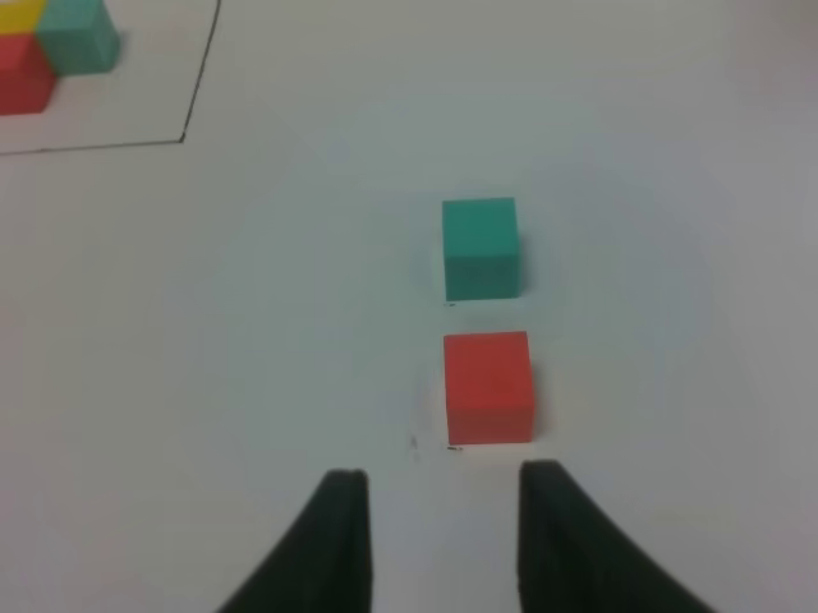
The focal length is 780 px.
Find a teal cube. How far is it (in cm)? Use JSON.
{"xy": [481, 236], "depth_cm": 40.2}
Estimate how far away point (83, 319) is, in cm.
43.5
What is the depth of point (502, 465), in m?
0.37
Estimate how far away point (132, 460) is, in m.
0.38
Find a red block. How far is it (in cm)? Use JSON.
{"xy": [490, 379], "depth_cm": 35.4}
